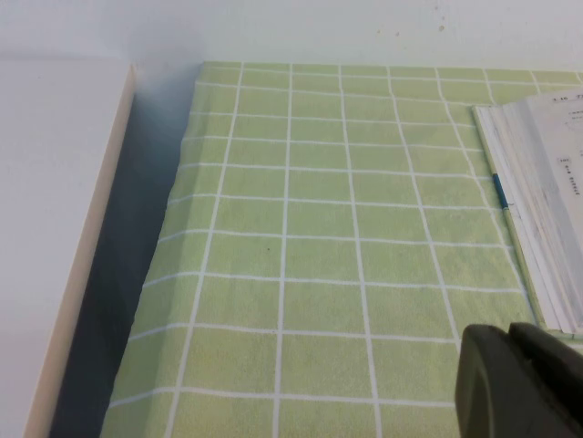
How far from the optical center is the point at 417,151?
47.2 centimetres

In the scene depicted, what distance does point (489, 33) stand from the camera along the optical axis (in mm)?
575

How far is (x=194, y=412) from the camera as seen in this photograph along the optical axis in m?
0.28

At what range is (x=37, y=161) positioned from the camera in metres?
0.45

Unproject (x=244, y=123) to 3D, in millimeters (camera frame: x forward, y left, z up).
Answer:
(500, 40, 93)

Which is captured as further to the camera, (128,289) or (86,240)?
(128,289)

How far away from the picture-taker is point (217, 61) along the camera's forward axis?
597 mm

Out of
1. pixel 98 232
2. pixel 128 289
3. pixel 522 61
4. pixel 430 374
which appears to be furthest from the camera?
pixel 128 289

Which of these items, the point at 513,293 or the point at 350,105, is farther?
the point at 350,105

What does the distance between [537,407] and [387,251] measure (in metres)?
0.29

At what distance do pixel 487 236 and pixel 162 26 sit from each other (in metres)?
0.39

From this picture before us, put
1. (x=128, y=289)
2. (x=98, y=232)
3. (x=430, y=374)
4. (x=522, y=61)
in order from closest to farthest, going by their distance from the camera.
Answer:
(x=430, y=374) < (x=98, y=232) < (x=522, y=61) < (x=128, y=289)

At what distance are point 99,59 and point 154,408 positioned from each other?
1.438ft

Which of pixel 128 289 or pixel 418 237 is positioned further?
pixel 128 289

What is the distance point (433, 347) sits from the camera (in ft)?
1.02

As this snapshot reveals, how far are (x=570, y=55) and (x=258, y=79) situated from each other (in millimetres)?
332

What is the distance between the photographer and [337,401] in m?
0.28

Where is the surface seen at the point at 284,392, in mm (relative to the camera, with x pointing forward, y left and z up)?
(285, 2, -86)

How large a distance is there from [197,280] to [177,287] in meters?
0.01

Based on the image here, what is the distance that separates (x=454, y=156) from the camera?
0.47 m

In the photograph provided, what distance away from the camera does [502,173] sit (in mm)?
445

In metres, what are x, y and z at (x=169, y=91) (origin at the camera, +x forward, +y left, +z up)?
(0.618, 0.132, 0.151)
